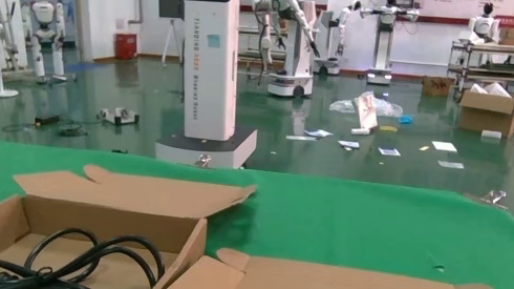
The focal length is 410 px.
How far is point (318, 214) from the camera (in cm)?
64.6
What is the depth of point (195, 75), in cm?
258.7
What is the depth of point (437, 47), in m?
6.233
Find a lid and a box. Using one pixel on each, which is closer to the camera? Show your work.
Lid: at (136, 193), depth: about 62.8 cm
Box: at (108, 204), depth: about 52.2 cm
Comparison: 52.2 < 62.8
Closer: box
